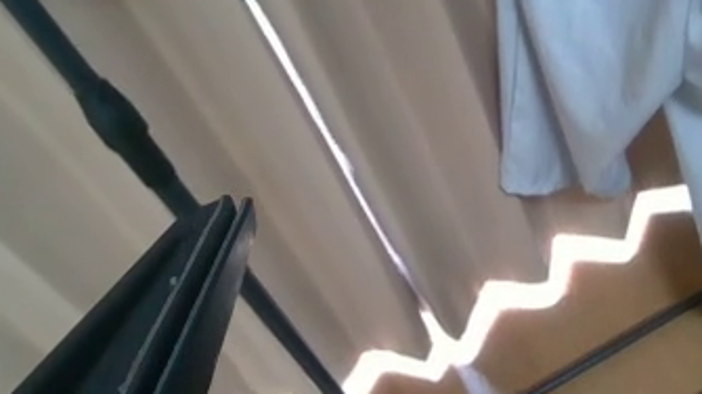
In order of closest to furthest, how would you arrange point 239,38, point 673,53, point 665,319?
point 673,53 → point 239,38 → point 665,319

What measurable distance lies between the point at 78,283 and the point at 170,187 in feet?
1.448

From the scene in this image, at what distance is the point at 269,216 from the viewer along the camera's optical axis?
100.1 cm

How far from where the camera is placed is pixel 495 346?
1.155m

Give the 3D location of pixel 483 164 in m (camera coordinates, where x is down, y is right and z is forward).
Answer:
(-0.048, 0.198, 0.999)

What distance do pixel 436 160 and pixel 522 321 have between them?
1.207 feet

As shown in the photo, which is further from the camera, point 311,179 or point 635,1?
point 311,179

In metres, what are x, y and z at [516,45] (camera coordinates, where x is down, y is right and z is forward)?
(-0.184, 0.203, 0.819)

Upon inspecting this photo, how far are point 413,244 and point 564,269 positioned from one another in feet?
1.061

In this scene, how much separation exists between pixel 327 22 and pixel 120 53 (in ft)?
0.761

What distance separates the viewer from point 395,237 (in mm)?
1028

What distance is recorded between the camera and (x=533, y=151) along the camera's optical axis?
93.8 cm

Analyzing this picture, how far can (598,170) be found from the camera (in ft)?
2.604

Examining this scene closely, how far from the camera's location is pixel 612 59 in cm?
69.5

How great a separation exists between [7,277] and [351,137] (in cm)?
45.9

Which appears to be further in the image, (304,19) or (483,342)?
(483,342)

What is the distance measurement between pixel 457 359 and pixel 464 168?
14.36 inches

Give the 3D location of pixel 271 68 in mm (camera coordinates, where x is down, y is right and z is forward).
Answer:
(-148, -87, 825)

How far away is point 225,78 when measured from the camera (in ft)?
2.762

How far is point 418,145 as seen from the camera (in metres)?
0.972

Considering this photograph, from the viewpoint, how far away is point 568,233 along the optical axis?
1159mm

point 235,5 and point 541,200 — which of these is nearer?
point 235,5

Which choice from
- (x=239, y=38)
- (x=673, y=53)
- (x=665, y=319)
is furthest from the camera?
(x=665, y=319)
